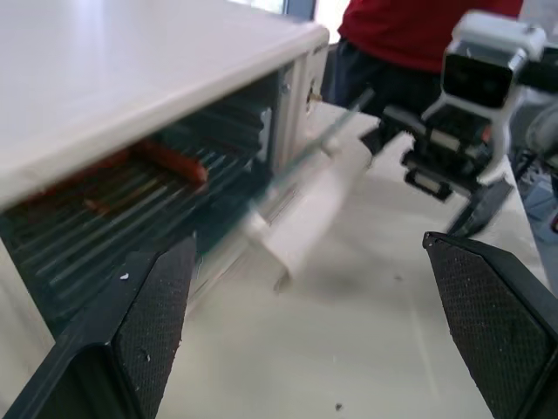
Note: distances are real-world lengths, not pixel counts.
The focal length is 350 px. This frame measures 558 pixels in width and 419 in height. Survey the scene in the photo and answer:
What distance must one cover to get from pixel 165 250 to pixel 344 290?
0.252m

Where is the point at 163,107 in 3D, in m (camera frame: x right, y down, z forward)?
(-0.051, -0.046, 0.152)

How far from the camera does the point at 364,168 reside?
0.773 ft

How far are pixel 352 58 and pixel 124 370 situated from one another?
94.5 centimetres

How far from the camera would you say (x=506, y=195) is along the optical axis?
0.217 metres

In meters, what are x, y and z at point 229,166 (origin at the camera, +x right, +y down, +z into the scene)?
(-0.047, -0.043, 0.330)

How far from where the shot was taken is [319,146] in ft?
0.759

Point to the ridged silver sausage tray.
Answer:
(132,210)

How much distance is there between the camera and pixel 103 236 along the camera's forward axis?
0.252m

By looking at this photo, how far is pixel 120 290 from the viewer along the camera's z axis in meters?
0.068

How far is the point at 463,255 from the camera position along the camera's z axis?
0.276ft

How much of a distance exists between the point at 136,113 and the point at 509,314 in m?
0.142

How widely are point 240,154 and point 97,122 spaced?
217mm

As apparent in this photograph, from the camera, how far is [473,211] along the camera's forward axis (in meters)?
0.206

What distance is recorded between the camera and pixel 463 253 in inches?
3.31

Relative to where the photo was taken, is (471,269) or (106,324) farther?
(471,269)

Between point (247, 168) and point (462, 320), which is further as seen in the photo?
point (247, 168)

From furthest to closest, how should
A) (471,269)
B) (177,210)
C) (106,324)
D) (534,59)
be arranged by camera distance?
(177,210), (534,59), (471,269), (106,324)
